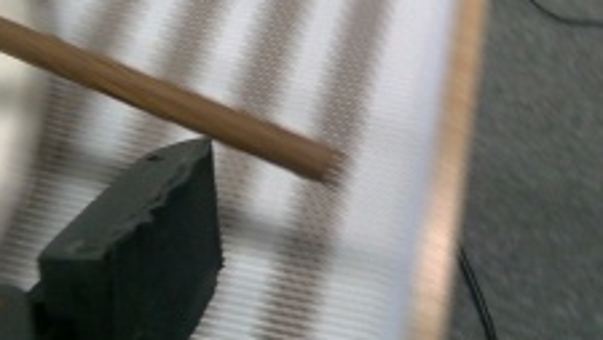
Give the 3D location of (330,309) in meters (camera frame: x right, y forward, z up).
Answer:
(0.007, 0.135, -0.032)

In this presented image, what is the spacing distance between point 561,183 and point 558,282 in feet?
0.470

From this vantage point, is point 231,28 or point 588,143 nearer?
point 231,28

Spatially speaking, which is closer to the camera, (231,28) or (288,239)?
(288,239)

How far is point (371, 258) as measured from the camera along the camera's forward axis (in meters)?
0.138

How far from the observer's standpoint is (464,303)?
76.0 centimetres

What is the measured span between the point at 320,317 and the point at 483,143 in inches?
29.53

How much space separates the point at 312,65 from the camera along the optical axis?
158 mm

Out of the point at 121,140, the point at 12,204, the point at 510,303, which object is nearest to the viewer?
the point at 12,204

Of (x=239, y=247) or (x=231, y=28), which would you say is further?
(x=231, y=28)

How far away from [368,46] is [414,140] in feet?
0.100

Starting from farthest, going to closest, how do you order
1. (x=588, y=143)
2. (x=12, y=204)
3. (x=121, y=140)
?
1. (x=588, y=143)
2. (x=121, y=140)
3. (x=12, y=204)

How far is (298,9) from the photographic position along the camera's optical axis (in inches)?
6.49

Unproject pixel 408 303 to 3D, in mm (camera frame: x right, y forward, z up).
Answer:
(25, 135, -31)

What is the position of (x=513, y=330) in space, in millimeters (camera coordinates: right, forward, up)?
(277, 741, -210)

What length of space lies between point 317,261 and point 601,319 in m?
0.736

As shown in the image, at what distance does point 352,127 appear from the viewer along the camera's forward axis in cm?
15.1

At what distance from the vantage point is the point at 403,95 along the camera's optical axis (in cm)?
15.3

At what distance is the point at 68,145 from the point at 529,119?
79.9 cm

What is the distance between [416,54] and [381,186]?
0.040 metres

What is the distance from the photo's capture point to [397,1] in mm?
164

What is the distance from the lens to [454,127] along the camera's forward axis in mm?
167

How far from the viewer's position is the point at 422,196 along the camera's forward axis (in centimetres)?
14.3
